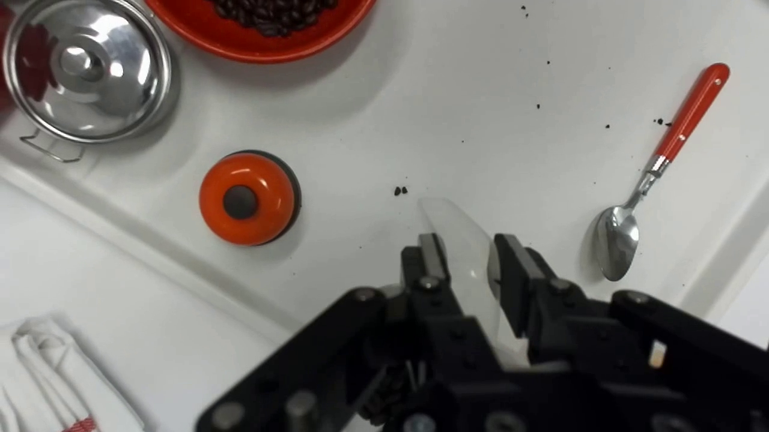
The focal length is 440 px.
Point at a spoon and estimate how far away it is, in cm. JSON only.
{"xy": [617, 225], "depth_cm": 34.5}
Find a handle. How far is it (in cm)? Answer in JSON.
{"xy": [711, 81], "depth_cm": 33.6}
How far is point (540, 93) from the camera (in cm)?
34.4
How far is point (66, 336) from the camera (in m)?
0.330
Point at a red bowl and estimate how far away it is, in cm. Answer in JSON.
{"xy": [201, 23], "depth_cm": 30.3}
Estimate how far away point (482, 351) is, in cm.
9.4
